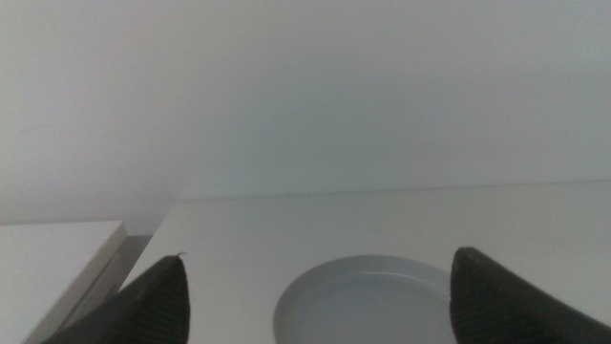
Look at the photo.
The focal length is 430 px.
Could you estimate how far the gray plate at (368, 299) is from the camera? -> 424 mm
